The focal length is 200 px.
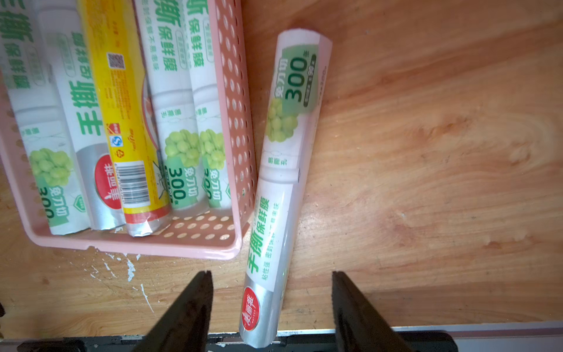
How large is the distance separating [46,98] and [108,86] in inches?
2.87

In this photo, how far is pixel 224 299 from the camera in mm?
286

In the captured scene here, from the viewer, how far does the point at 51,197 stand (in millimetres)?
198

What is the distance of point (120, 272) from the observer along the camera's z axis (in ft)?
1.05

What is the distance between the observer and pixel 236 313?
11.28 inches

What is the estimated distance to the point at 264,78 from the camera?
21.1 cm

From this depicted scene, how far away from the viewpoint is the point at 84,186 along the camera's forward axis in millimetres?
190

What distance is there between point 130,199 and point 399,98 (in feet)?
0.88

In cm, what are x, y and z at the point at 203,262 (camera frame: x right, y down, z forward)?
(-10.3, 11.9, 28.1)

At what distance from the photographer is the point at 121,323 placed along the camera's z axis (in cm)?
34.7

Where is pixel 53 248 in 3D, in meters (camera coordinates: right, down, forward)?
(-0.390, 0.125, 0.345)

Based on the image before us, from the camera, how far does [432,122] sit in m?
0.19

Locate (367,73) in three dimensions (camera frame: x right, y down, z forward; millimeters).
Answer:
(88, -89, 190)

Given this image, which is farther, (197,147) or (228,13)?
(197,147)

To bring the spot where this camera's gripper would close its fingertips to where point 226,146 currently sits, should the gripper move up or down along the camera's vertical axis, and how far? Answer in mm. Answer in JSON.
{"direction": "up", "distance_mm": 69}

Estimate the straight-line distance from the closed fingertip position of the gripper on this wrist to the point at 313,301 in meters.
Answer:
0.20

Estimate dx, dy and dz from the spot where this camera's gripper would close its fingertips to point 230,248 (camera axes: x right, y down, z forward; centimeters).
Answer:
(-3.8, 0.8, 6.9)

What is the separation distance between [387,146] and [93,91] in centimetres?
28.0

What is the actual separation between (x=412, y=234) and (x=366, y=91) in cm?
14.8

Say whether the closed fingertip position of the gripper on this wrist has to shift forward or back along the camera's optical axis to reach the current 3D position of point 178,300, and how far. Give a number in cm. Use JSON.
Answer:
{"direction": "back", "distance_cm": 2.1}

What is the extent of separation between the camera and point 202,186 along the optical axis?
21.3 centimetres

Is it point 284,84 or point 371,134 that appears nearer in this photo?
point 284,84

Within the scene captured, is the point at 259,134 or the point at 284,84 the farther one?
the point at 259,134

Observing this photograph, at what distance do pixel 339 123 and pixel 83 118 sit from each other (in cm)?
23.9

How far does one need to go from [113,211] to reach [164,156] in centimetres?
6.9
